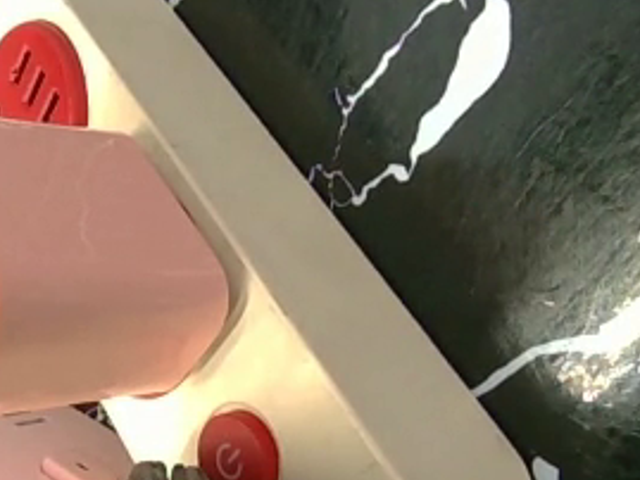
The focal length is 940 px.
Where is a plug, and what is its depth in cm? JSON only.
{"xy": [32, 260], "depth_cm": 11.6}
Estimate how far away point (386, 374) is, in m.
0.135
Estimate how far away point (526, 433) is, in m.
0.140
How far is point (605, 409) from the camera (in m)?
0.130
